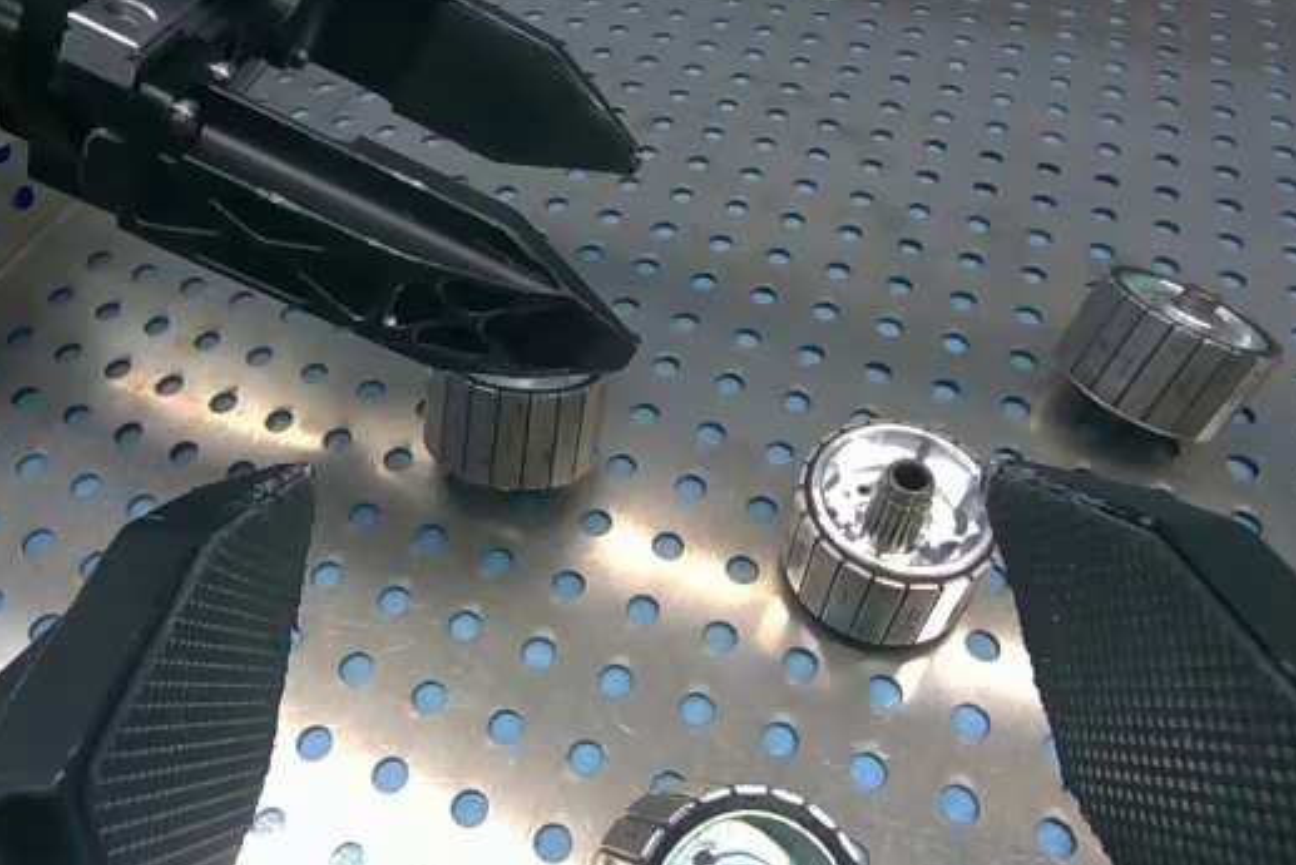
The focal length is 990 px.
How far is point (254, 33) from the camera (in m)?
0.186
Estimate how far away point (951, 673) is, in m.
0.189
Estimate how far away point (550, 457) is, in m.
0.198
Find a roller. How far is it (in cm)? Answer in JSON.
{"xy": [517, 424], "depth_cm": 19.3}
